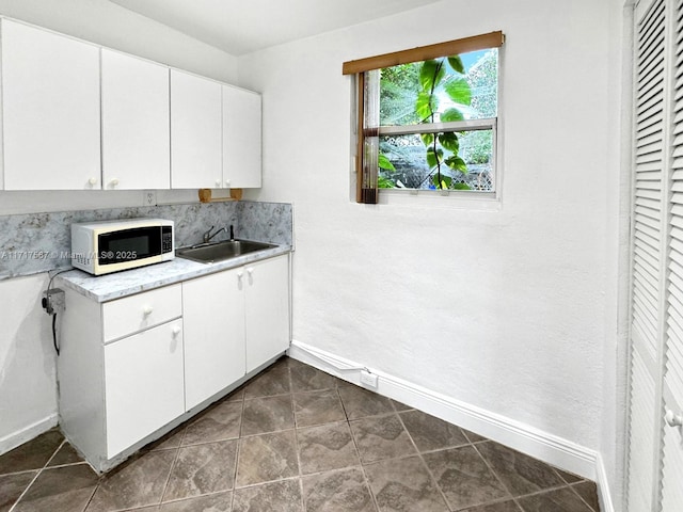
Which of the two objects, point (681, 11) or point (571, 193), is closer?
point (681, 11)

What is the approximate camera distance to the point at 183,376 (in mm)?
2203

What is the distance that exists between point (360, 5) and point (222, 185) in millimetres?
1437

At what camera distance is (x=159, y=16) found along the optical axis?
2467 mm

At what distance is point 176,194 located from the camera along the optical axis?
9.23 ft

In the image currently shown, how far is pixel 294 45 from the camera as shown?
2801mm

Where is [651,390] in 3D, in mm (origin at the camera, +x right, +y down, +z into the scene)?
(966, 421, 1197)

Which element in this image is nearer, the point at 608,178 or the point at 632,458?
the point at 632,458

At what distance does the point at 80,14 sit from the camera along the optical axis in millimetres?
2166

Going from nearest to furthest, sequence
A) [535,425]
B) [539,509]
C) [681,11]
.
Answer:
1. [681,11]
2. [539,509]
3. [535,425]

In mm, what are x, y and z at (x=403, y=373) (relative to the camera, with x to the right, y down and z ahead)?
(411, 777, 2531)

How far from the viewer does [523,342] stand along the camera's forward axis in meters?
2.06

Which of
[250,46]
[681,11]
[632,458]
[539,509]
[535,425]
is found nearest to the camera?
[681,11]

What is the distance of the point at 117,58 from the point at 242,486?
7.44 feet

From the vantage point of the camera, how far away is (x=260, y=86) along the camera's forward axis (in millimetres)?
3016

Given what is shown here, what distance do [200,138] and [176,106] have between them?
238 millimetres

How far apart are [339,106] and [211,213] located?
1.31 metres

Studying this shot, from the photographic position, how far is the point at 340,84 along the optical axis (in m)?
2.59

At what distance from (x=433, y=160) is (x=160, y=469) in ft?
7.41

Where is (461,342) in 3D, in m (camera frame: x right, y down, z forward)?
(0.71, 0.51, 2.27)

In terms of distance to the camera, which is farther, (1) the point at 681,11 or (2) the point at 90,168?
(2) the point at 90,168

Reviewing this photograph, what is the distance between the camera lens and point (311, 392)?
2.64m

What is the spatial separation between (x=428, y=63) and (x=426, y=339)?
5.53 feet
